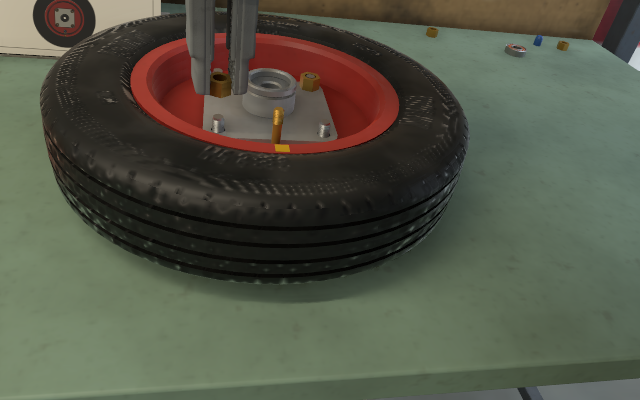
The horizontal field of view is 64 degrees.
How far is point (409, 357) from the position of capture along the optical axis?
347 millimetres

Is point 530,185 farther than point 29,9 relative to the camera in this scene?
No

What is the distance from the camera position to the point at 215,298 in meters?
0.36

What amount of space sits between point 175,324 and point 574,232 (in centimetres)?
37.1

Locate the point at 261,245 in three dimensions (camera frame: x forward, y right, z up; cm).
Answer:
(32.6, -3.7, -2.9)

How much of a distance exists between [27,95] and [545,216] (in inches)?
21.51

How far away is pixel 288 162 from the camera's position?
343 millimetres

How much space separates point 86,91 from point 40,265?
130mm

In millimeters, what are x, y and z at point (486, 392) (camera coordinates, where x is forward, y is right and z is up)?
(1334, 431, -499)

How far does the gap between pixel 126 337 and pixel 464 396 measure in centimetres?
117.8

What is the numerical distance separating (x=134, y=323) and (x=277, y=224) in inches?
4.66

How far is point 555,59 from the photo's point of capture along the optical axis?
0.88 metres

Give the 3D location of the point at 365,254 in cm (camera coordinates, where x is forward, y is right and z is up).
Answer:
(35.6, 3.1, -3.8)

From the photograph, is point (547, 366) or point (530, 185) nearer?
point (547, 366)

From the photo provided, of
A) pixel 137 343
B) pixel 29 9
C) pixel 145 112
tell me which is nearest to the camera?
pixel 137 343

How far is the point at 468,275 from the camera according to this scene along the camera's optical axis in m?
0.42

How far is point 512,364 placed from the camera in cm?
35.5

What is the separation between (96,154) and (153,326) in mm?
117

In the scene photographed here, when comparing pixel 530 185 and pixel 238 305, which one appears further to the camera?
pixel 530 185

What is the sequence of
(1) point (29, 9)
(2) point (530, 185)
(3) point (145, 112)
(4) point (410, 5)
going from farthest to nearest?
1. (4) point (410, 5)
2. (1) point (29, 9)
3. (2) point (530, 185)
4. (3) point (145, 112)

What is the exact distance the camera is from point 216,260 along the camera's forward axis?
0.33 metres

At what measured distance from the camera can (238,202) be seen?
31.0 cm

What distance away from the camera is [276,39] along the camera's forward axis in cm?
52.8
